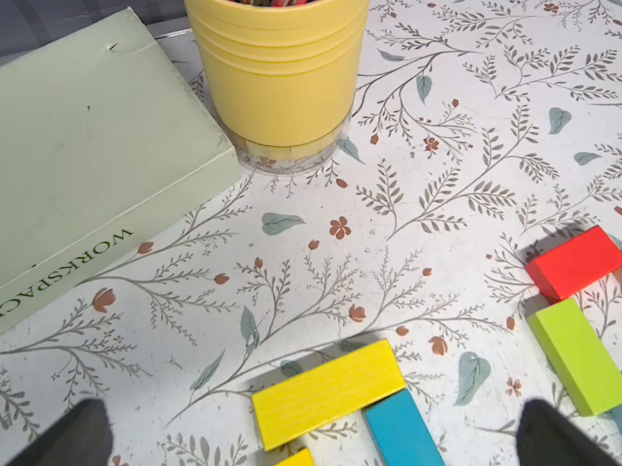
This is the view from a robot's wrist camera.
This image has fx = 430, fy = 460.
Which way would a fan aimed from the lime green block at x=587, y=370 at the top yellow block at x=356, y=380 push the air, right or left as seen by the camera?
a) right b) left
b

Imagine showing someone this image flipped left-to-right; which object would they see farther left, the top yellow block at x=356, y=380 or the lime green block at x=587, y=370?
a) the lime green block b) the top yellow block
a

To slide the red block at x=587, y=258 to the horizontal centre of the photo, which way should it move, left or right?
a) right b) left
b

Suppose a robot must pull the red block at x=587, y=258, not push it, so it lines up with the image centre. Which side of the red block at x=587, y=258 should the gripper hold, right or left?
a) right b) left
b

